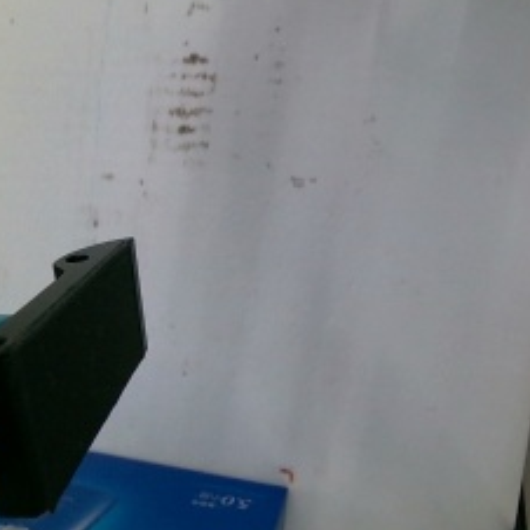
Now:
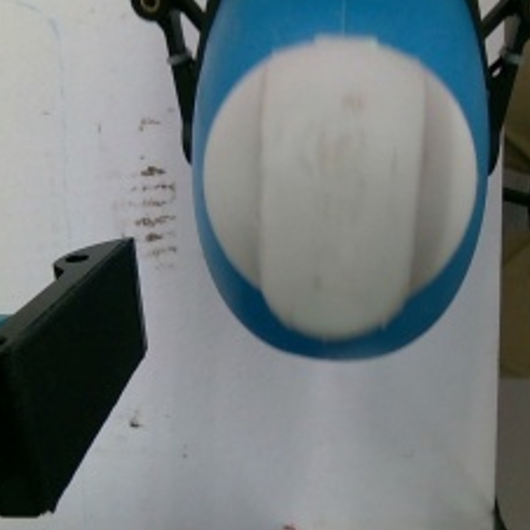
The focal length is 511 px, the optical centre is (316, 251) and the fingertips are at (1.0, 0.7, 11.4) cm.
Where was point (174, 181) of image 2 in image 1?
[215, 72]
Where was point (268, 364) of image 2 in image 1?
[288, 283]
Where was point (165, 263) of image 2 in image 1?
[194, 159]
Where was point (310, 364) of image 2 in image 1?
[334, 292]
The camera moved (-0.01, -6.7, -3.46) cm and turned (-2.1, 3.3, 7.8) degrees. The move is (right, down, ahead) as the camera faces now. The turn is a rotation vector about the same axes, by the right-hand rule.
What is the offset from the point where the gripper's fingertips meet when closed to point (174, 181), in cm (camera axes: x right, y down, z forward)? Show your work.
In image 1: (215, 72)
Lens distortion: small
With the camera's turn undone = (215, 72) rotated by (2.1, -3.3, -7.8) degrees = (157, 66)
Parallax in y = 66 - 181 = -115 px
Pixels from centre = 66 - 251 = -185 px
Depth = (focal length · move down - pixels from centre · move ahead) / parallax = (511 · (-6.7) - (-185) · (-3.46)) / (-115) = (-3423.7 - 640.1) / (-115) = -4063.8 / (-115) = 35.3 cm
Right of the camera = (x - centre x) · depth / focal length = (174 - 316) · 35.3 / 511 = -9.8 cm
Down from the camera = (y - centre y) · depth / focal length = (181 - 251) · 35.3 / 511 = -4.8 cm
From the fingertips = (right, down, depth) - fingertips = (-9.8, -4.8, 35.3) - (1.0, 0.7, 11.4) = (-10.8, -5.5, 23.9) cm
Would the fingertips close on that exact spot? no
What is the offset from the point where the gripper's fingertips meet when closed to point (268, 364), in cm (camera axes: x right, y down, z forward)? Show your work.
In image 1: (288, 283)
Lens distortion: small
With the camera's turn undone = (288, 283) rotated by (2.1, -3.3, -7.8) degrees = (262, 270)
Parallax in y = 270 - 364 = -94 px
Pixels from centre = 270 - 251 = 19 px
Depth = (focal length · move down - pixels from centre · move ahead) / parallax = (511 · (-6.7) - 19 · (-3.46)) / (-94) = (-3423.7 - (-65.74)) / (-94) = -3357.96 / (-94) = 35.7 cm
Right of the camera = (x - centre x) · depth / focal length = (268 - 316) · 35.7 / 511 = -3.4 cm
Down from the camera = (y - centre y) · depth / focal length = (364 - 251) · 35.7 / 511 = 7.9 cm
From the fingertips = (right, down, depth) - fingertips = (-3.4, 7.9, 35.7) - (1.0, 0.7, 11.4) = (-4.4, 7.2, 24.3) cm
Would the fingertips close on that exact spot? no
